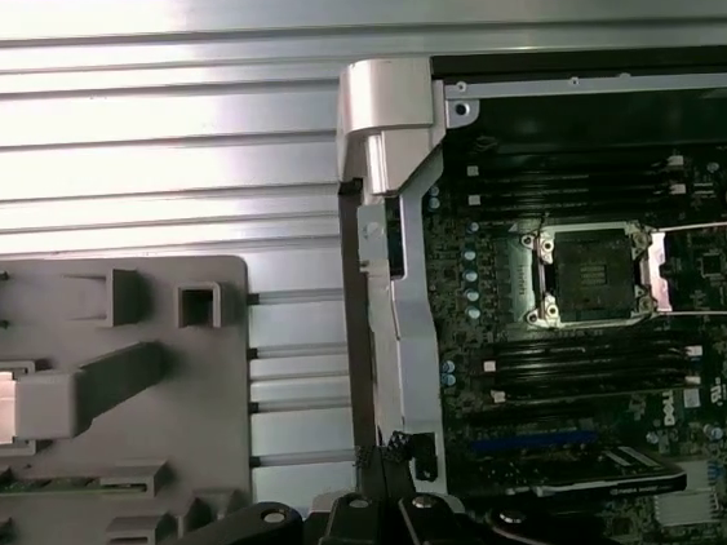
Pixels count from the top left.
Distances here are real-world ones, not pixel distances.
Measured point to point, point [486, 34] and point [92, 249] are 34 cm apart.
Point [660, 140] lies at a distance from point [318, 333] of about 28 cm.
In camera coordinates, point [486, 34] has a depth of 39 cm.
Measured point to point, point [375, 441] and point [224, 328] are 13 cm apart.
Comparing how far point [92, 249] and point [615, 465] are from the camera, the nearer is point [615, 465].
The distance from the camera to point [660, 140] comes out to 36 cm.
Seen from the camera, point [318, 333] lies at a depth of 38 cm.
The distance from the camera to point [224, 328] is 37 cm.
